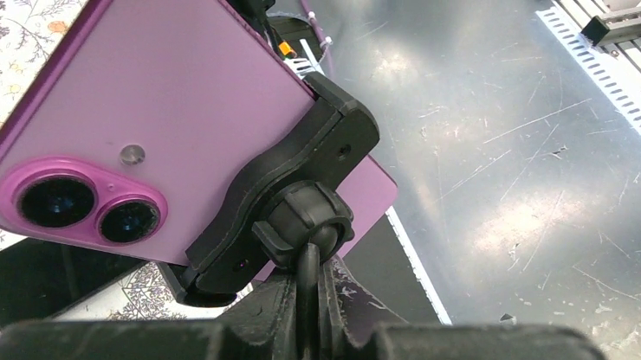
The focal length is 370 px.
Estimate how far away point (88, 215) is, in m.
0.09
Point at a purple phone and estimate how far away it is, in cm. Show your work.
Location: (165, 95)
Edges: (46, 63), (221, 202)
Span in the image = √((221 - 46)² + (202 - 63)²) = 223 px
Physical span ≈ 5.2 cm
Depth = focal length × physical span / span in the image = 370 × 5.2 / 223 = 8.6 cm
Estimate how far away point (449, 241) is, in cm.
35.2
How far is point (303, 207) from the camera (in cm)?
10.5
